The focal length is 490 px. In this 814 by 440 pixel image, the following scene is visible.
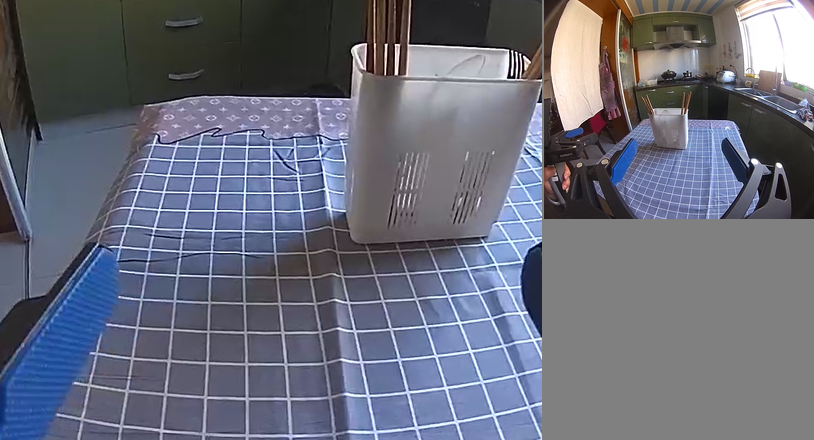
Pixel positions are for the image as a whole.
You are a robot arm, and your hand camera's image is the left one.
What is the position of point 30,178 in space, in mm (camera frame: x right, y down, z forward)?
(-883, -112, 1650)

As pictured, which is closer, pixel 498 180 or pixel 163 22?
pixel 498 180

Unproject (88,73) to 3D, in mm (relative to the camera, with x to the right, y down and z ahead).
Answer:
(-712, -528, 1739)

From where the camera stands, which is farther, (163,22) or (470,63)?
(163,22)

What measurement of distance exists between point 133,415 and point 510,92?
338mm

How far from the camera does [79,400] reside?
0.973ft

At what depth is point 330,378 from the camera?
0.316 m

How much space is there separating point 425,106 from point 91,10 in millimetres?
1613

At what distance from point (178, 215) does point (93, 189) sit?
1.302m

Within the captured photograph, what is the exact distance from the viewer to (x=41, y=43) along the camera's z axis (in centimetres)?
159.2

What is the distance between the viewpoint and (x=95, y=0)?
1.561 m

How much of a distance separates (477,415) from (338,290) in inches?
5.60

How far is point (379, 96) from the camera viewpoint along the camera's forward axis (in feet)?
1.042

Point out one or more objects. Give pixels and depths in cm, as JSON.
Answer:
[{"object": "blue checked tablecloth", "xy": [324, 389], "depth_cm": 31.0}, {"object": "white slotted utensil holder", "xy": [439, 141], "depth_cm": 34.2}]

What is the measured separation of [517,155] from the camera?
0.351 m

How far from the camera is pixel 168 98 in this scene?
1.934 metres

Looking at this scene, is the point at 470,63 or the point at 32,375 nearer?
the point at 32,375

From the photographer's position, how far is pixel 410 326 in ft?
1.137
